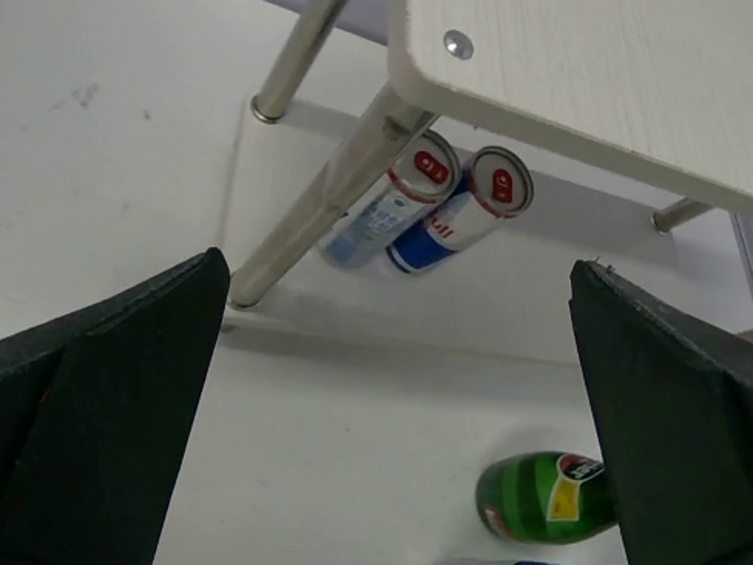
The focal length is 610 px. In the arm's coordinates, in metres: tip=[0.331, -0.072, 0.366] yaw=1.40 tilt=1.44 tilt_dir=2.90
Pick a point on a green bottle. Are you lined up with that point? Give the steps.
Green bottle: at (540, 496)
Spot straight below the gripper: (155, 450)
Offset right in the image ≈ 0.261 m
Offset up in the image ≈ -0.020 m
Image right, in the arm's axes = (cos(yaw), sin(yaw)) = (cos(1.40), sin(1.40)) = (0.170, 0.985)
Image up, in the arm's axes = (-sin(yaw), cos(yaw)) = (-0.985, 0.170)
Move = offset right * image right + offset up * image up = 0.261 * (0.170, 0.985) + (-0.020) * (-0.985, 0.170) = (0.064, 0.254) m
New position = tip + move = (0.331, -0.072) + (0.064, 0.254) = (0.395, 0.182) m
Length of the move = sqrt(0.064^2 + 0.254^2) = 0.262 m
Lined up (within 0.02 m)? 0.262 >= 0.02, so no
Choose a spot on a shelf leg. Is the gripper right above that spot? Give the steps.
Shelf leg: at (389, 124)
Spot straight below the gripper: (155, 450)
Offset right in the image ≈ 0.020 m
Offset up in the image ≈ 0.088 m
Image right, in the arm's axes = (cos(yaw), sin(yaw)) = (cos(1.40), sin(1.40)) = (0.170, 0.985)
Image up, in the arm's axes = (-sin(yaw), cos(yaw)) = (-0.985, 0.170)
Move = offset right * image right + offset up * image up = 0.020 * (0.170, 0.985) + 0.088 * (-0.985, 0.170) = (-0.083, 0.035) m
New position = tip + move = (0.331, -0.072) + (-0.083, 0.035) = (0.248, -0.037) m
Length of the move = sqrt((-0.083)^2 + 0.035^2) = 0.090 m
Lined up (within 0.02 m)? 0.090 >= 0.02, so no
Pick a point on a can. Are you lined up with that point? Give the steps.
Can: at (492, 193)
Spot straight below the gripper: (155, 450)
Offset right in the image ≈ 0.149 m
Offset up in the image ≈ 0.149 m
Image right, in the arm's axes = (cos(yaw), sin(yaw)) = (cos(1.40), sin(1.40)) = (0.170, 0.985)
Image up, in the arm's axes = (-sin(yaw), cos(yaw)) = (-0.985, 0.170)
Move = offset right * image right + offset up * image up = 0.149 * (0.170, 0.985) + 0.149 * (-0.985, 0.170) = (-0.121, 0.172) m
New position = tip + move = (0.331, -0.072) + (-0.121, 0.172) = (0.210, 0.100) m
Length of the move = sqrt((-0.121)^2 + 0.172^2) = 0.210 m
Lined up (within 0.02 m)? 0.210 >= 0.02, so no
